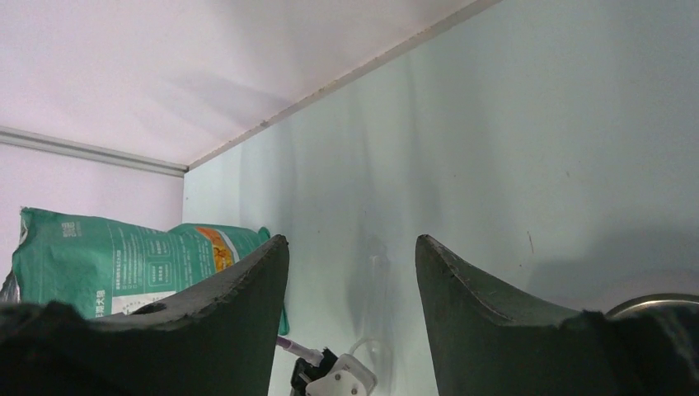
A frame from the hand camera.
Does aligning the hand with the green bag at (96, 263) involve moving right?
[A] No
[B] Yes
A
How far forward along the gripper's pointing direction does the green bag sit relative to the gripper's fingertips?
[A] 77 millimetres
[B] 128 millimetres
B
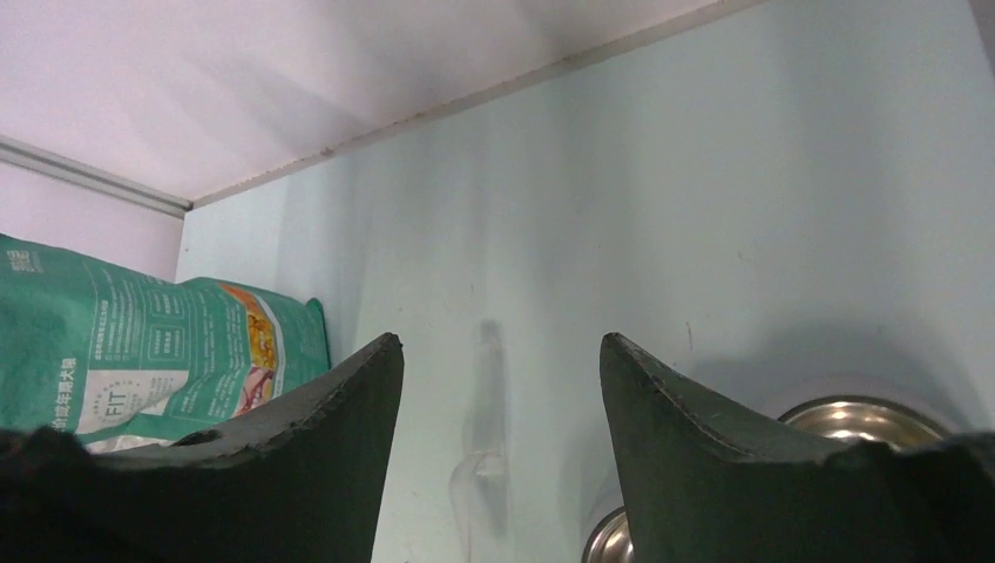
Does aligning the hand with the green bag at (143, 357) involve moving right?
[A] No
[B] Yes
A
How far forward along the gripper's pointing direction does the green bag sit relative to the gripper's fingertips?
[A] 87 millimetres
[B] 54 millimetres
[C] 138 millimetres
C
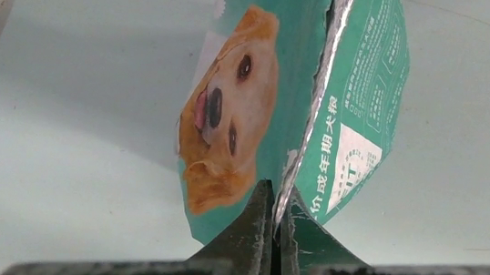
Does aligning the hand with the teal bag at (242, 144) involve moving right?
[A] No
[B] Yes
A
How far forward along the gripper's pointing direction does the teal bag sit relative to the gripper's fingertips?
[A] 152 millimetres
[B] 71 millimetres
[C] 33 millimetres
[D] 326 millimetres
C
